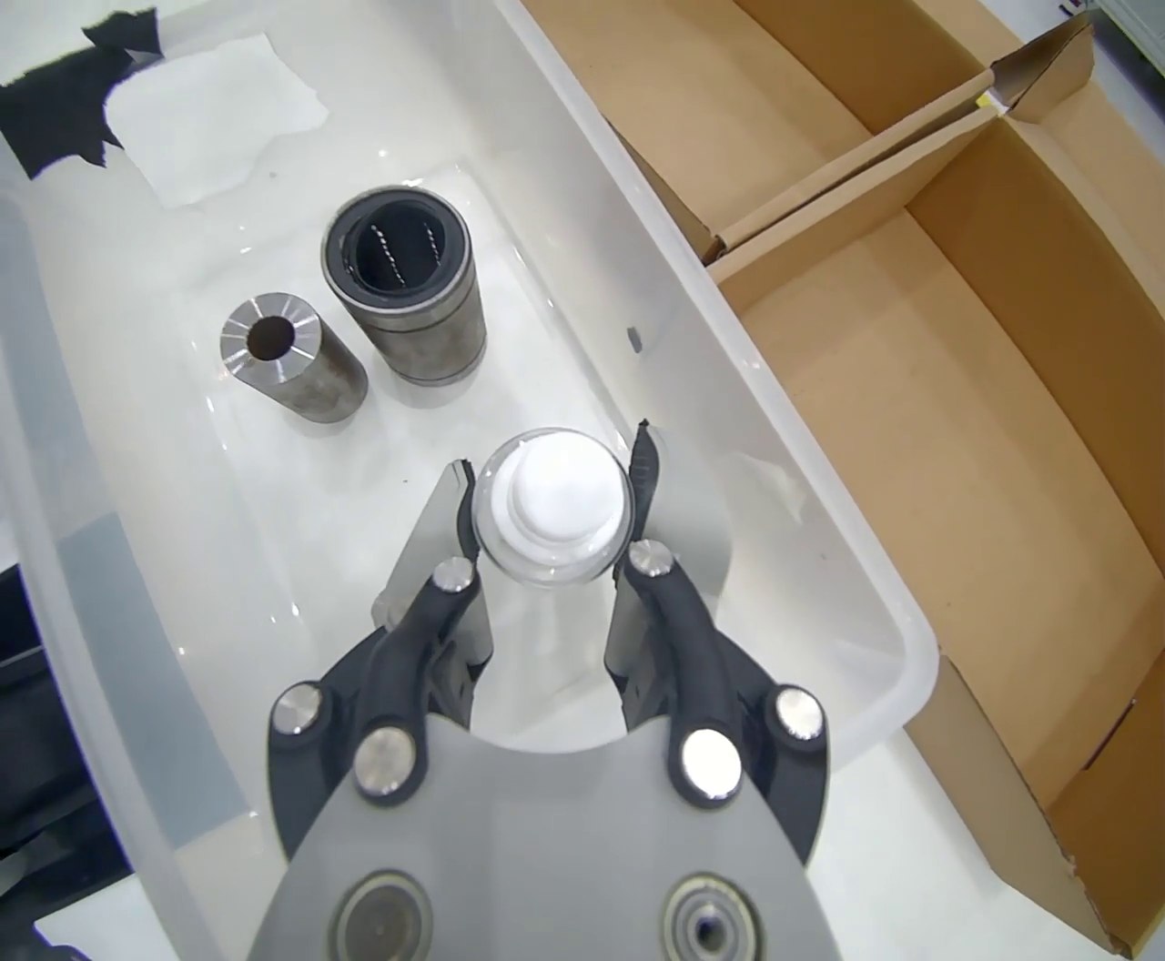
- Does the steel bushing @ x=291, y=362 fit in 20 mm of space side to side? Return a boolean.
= false
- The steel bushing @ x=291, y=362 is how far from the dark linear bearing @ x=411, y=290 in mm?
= 55
